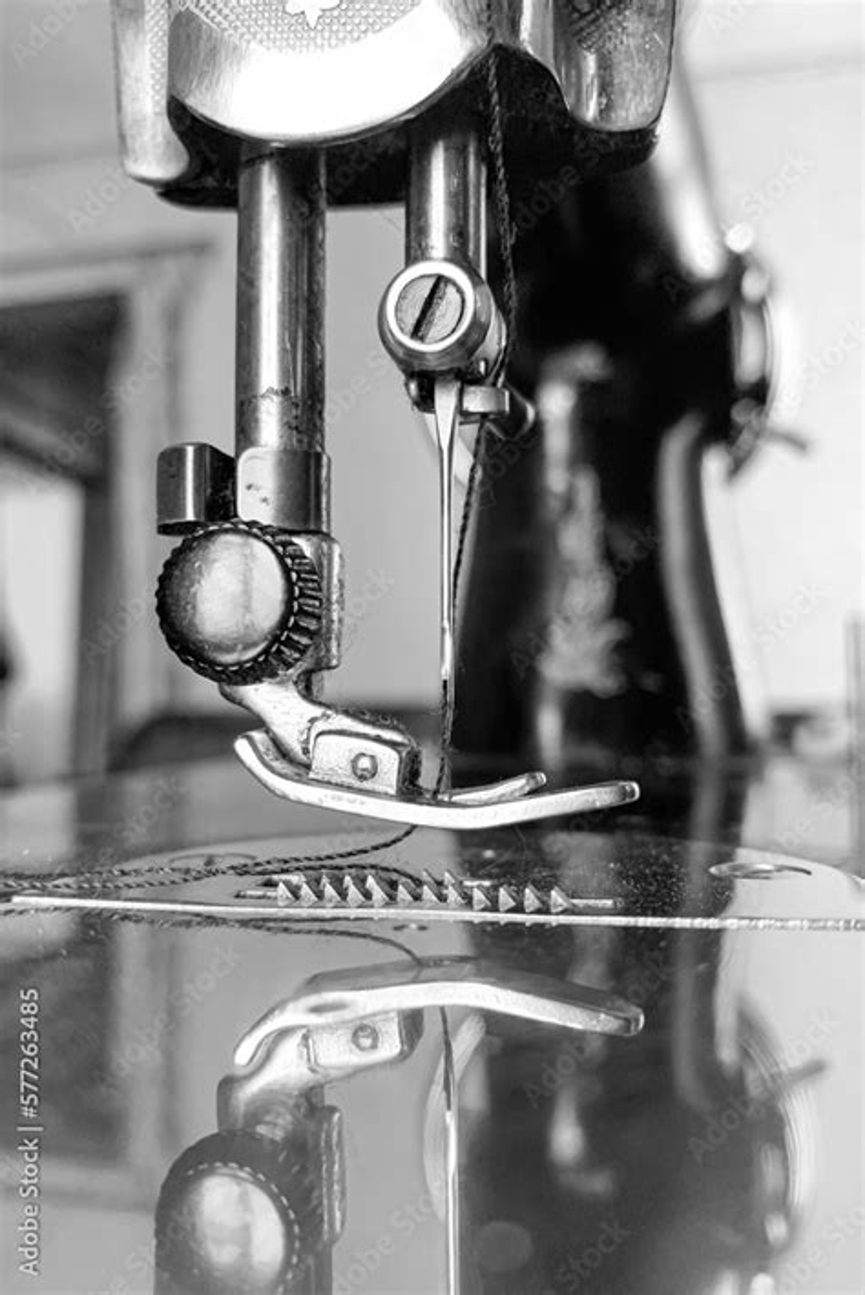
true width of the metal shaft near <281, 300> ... 0.7 cm
